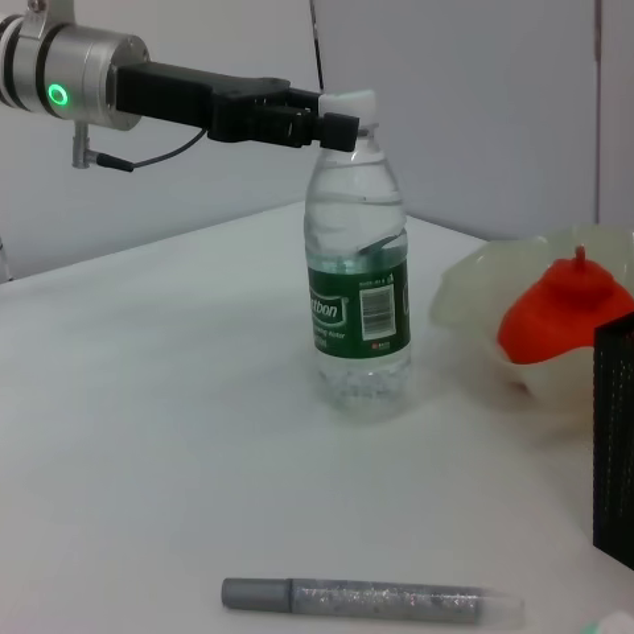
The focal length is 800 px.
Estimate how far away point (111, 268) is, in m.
0.861
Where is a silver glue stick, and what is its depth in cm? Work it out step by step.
Pixel: (374, 601)
Endpoints: (221, 593), (523, 609)
Size in the image = √((523 − 221)² + (609 − 593)²) = 302 px
Actual size ≈ 13.0 cm
Distance = focal length × actual size ÷ size in the image = 800 × 13.0 ÷ 302 = 34.4 cm
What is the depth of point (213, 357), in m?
0.615
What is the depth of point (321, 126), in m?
0.443
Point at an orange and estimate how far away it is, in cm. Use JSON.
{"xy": [559, 311], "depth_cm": 47.9}
